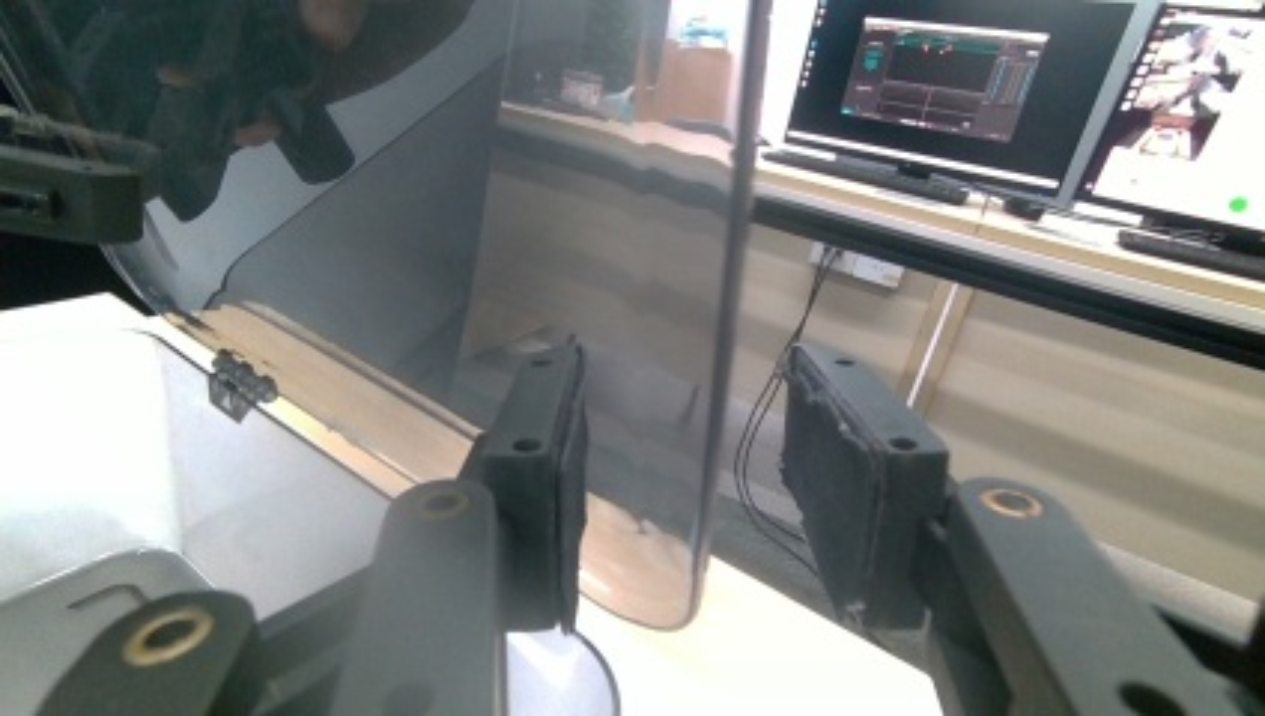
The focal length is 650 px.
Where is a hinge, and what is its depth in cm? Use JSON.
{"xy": [243, 389], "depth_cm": 20.8}
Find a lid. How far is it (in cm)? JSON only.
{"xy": [446, 171], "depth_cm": 12.9}
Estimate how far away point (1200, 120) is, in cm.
114.7
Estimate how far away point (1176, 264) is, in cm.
102.9
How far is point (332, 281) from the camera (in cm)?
17.6
